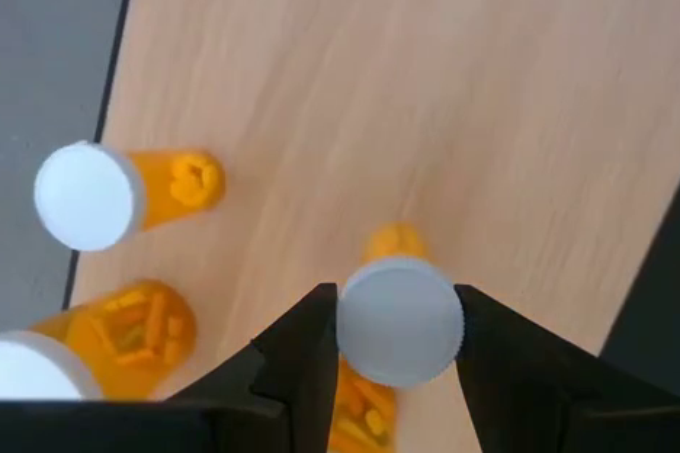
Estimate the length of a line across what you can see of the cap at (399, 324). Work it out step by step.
Actual size ≈ 2.7 cm
Endpoints: (399, 257), (399, 386)
Apparent size = 386 − 257 = 129 px
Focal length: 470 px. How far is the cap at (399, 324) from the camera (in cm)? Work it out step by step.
Depth = focal length × actual size / apparent size = 470 × 2.7 / 129 = 9.8 cm
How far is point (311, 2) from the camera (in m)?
0.154
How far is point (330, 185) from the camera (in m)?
0.164
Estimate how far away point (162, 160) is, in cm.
13.6
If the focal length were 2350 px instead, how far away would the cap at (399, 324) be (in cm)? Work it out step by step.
Depth = focal length × actual size / apparent size = 2350 × 2.7 / 129 = 49.2 cm
